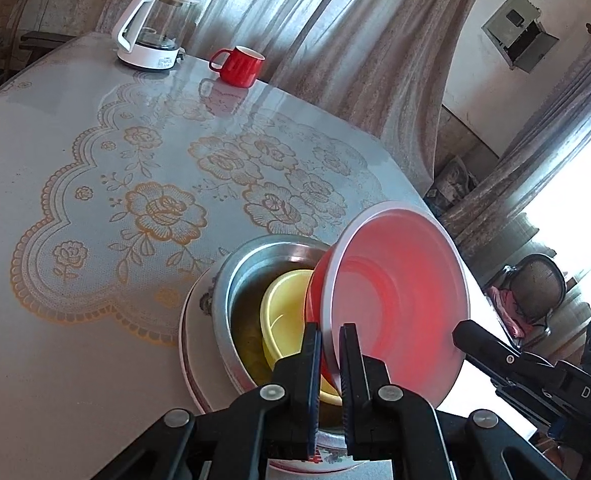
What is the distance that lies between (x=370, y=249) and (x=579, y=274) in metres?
2.459

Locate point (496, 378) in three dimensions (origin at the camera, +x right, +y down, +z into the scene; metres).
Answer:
(0.122, 0.086, 0.146)

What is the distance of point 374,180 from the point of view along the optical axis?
68.4 centimetres

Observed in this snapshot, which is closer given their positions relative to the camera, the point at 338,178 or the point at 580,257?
the point at 338,178

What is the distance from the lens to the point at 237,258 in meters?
0.212

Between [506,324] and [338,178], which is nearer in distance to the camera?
[338,178]

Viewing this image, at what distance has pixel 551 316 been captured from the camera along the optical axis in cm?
158.0

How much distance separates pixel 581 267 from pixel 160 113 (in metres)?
2.604

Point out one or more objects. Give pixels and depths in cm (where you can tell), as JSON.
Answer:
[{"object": "yellow bowl", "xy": [283, 312], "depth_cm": 25.1}, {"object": "steel bowl", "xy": [250, 261], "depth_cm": 22.1}, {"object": "red mug", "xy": [238, 66], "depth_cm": 62.0}, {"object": "floral lace cover", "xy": [80, 201]}, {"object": "patterned white plate", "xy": [193, 342], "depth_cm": 18.2}]

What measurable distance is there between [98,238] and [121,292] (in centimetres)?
6.0

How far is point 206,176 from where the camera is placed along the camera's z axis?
0.375m

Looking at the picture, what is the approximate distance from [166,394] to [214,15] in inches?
72.50

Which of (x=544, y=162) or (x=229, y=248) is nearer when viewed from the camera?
(x=229, y=248)

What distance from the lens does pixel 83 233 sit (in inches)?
9.02

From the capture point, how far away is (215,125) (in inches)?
18.88

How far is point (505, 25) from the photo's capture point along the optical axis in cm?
156.7

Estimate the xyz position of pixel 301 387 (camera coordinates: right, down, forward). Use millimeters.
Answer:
(1, 41, 79)

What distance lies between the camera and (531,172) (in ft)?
6.127
